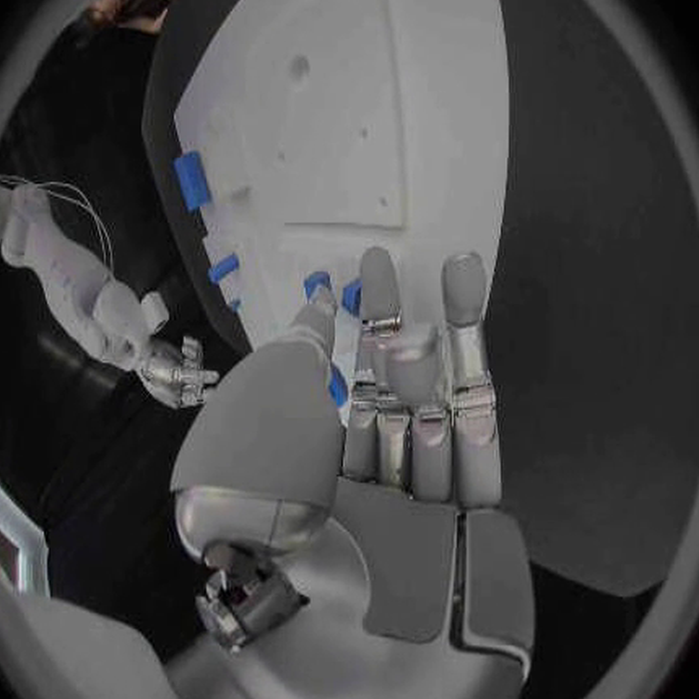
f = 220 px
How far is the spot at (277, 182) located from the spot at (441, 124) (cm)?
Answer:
13.4 cm
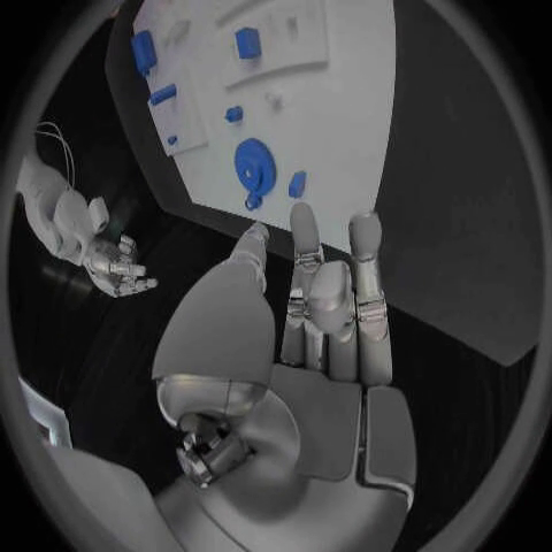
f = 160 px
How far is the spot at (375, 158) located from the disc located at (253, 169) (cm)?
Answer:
13.0 cm
